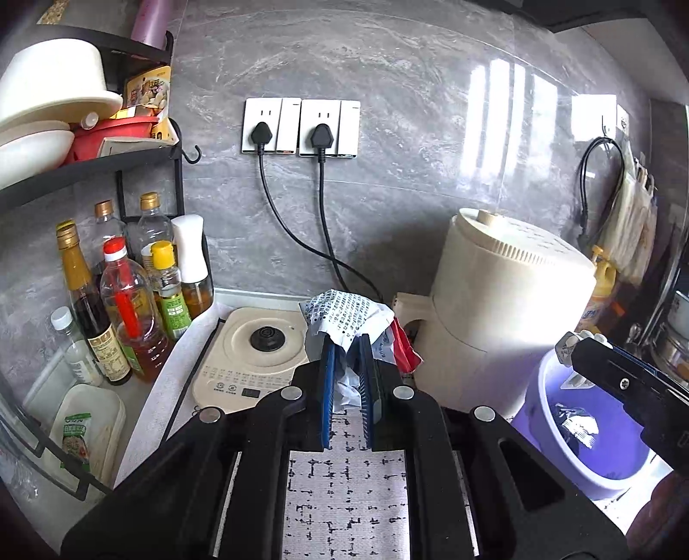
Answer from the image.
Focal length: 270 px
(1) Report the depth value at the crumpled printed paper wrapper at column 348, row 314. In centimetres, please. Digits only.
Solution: 12.1
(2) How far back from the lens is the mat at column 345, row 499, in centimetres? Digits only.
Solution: 21.5
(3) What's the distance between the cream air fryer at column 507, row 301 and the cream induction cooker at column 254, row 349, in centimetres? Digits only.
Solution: 34.9
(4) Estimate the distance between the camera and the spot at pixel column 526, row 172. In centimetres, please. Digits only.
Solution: 37.2
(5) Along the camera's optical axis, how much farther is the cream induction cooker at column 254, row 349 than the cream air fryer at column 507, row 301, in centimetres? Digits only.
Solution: 15.0
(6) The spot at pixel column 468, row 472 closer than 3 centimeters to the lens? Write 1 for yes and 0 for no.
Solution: 0
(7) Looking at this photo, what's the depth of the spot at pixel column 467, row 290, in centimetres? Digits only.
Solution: 26.4
